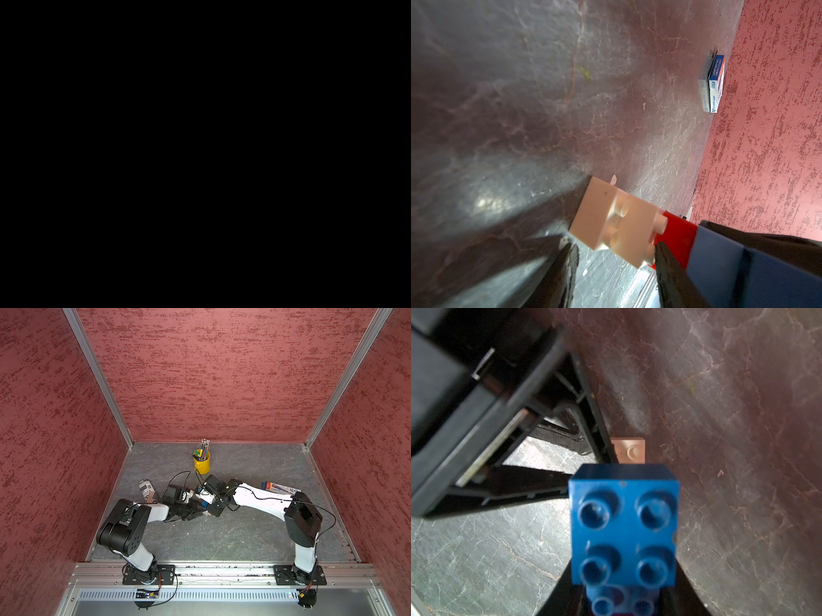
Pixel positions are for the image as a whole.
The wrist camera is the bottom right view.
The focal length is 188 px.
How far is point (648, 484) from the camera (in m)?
0.05
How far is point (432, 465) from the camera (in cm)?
5.0
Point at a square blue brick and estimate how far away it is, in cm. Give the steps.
Pixel: (623, 527)
Edges: (571, 526), (676, 527)
Apparent span = sqrt((676 - 571)^2 + (527 - 526)^2) = 105 px
Physical span ≈ 3.1 cm
Depth = focal length * physical span / apparent span = 188 * 3.1 / 105 = 5.6 cm
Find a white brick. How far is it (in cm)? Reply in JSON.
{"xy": [629, 451], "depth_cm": 12.9}
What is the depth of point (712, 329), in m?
0.14
